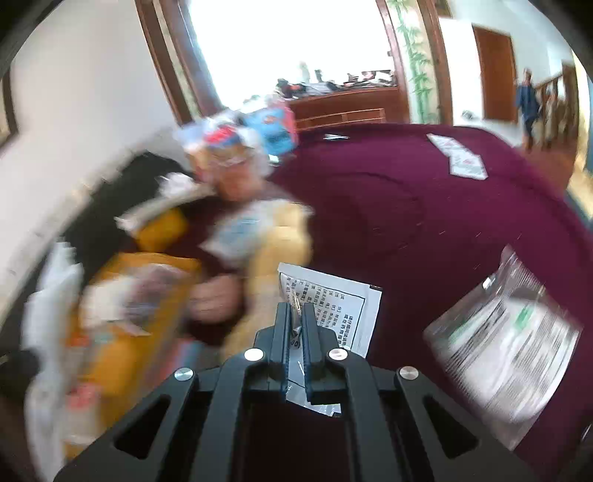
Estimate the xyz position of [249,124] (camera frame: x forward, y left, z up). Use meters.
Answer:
(0.451, 0.101, 0.283)

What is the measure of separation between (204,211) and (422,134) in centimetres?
55.8

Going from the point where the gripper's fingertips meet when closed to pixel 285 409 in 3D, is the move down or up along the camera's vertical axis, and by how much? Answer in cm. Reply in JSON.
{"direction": "down", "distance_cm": 8.2}

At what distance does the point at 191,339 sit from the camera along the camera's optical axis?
18.6cm

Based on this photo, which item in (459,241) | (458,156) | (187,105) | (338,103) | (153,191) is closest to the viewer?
(459,241)

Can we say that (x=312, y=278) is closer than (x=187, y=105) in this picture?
Yes

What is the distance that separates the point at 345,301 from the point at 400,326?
0.071 meters

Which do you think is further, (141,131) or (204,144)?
(141,131)

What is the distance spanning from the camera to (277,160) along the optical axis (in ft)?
1.697

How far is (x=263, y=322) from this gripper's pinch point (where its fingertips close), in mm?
61

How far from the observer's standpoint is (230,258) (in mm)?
222

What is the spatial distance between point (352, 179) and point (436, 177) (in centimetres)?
14.7

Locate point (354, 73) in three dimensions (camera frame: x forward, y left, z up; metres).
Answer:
(0.962, -0.331, 0.985)

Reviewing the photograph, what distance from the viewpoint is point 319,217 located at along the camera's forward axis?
1.003 ft

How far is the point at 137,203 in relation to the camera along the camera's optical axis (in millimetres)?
1089

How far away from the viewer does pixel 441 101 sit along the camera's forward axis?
0.845m

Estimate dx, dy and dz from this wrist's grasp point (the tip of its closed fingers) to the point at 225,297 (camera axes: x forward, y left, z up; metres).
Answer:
(0.086, 0.070, -0.010)

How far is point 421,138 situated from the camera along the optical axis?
0.451 meters

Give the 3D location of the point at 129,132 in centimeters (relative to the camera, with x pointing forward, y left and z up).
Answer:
(112.5, 116.0, 82.5)

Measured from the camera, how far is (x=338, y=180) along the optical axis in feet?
1.236

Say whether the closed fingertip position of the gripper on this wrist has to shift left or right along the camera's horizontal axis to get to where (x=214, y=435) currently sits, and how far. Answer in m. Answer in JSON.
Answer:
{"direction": "left", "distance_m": 0.022}

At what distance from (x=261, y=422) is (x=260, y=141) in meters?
0.491

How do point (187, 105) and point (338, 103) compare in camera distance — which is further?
point (187, 105)

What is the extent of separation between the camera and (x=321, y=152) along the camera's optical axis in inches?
19.62

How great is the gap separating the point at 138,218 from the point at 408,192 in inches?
17.83

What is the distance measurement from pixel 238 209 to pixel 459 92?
4.539ft

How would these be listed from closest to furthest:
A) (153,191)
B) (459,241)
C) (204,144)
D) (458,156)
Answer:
(459,241) → (458,156) → (204,144) → (153,191)
